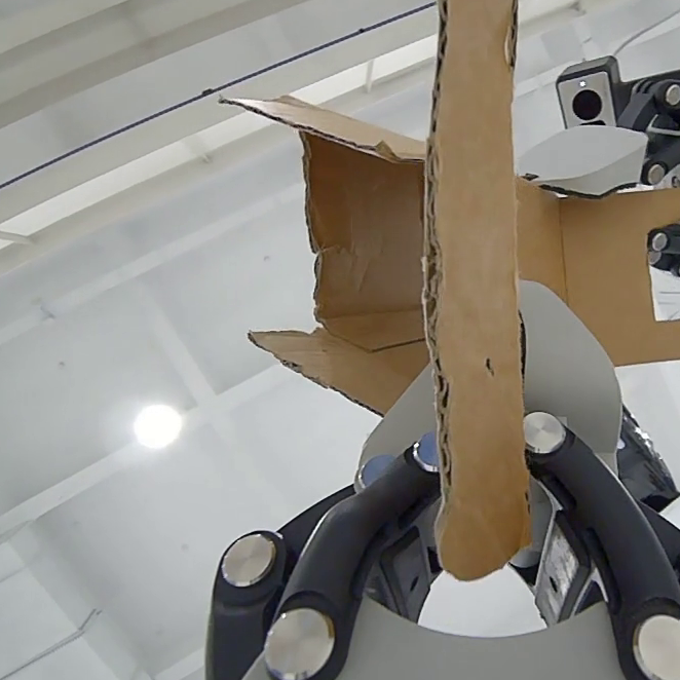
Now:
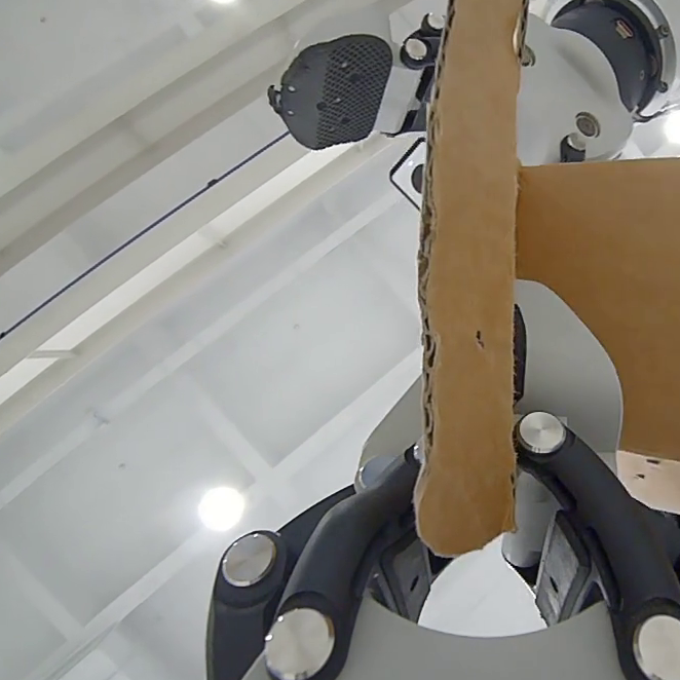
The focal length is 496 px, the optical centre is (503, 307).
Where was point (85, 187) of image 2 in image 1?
[73, 69]
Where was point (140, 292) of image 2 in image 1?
[111, 190]
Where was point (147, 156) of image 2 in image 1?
[143, 50]
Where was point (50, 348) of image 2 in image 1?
[7, 230]
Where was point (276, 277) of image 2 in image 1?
[256, 203]
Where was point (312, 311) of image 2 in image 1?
[287, 245]
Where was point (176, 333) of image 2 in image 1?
[141, 239]
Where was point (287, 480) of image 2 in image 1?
[230, 409]
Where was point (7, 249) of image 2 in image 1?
out of view
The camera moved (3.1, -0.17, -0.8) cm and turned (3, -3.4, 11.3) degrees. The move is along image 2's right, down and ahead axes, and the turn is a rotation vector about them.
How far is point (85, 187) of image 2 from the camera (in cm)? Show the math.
In image 1: (73, 69)
Lens distortion: too large to triangulate
Depth: about 309.4 cm
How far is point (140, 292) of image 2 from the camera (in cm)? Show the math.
In image 1: (111, 190)
Lens distortion: small
Corrected for the turn = (111, 190) rotated by (-3, 3.4, -11.3) degrees = (147, 293)
Shift in x = 147 - 140 = 7 px, too small to triangulate
Depth: about 330.6 cm
